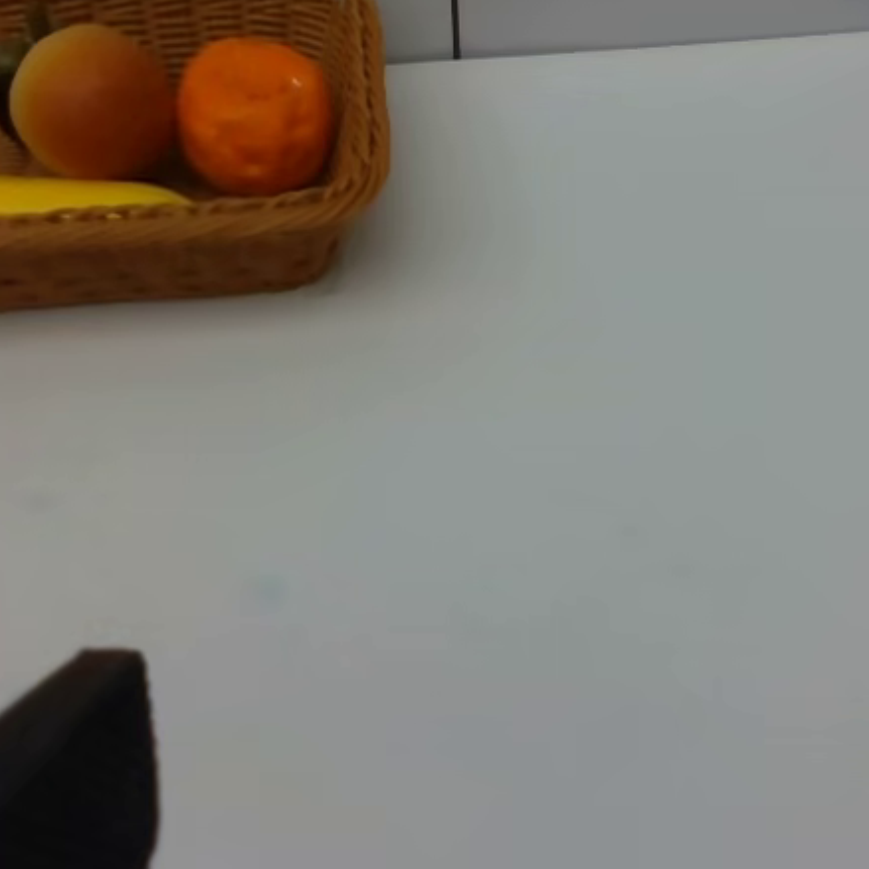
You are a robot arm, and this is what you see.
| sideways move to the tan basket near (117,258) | left: 157 millimeters |
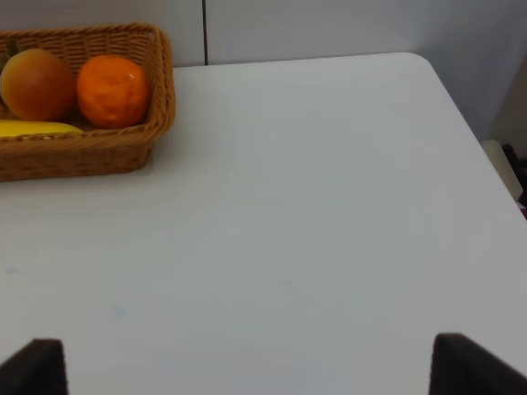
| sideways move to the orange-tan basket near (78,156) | left: 135 millimeters |
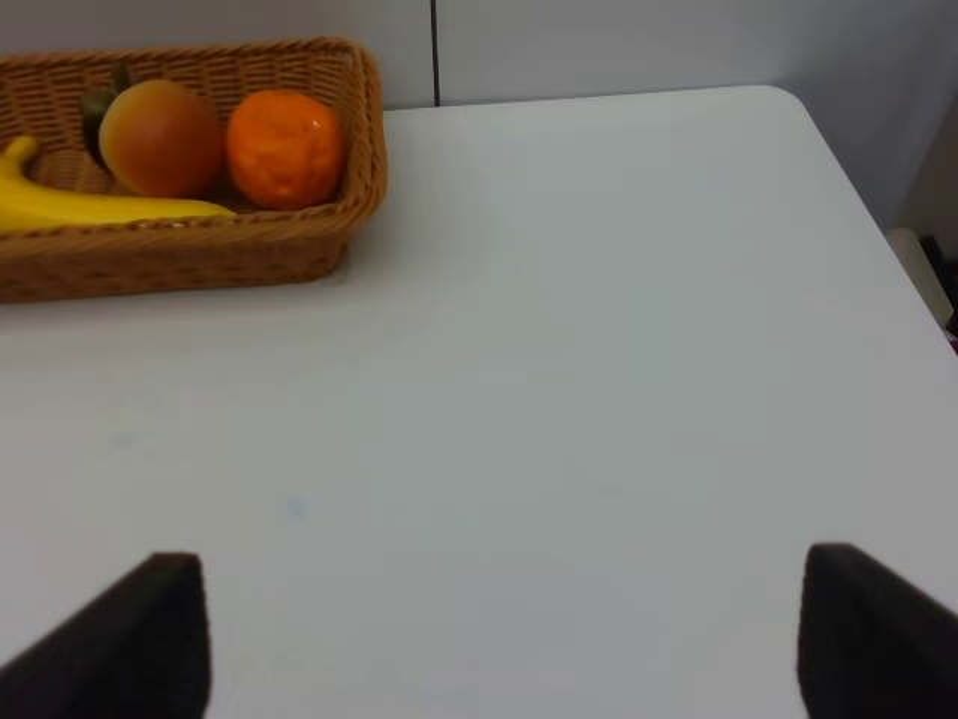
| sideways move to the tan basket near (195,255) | left: 150 millimeters |
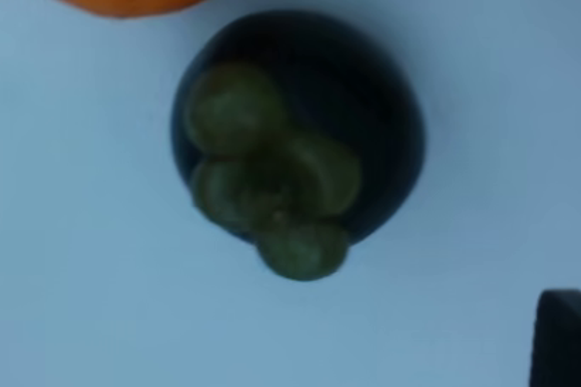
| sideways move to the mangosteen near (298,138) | right: 12 millimeters |
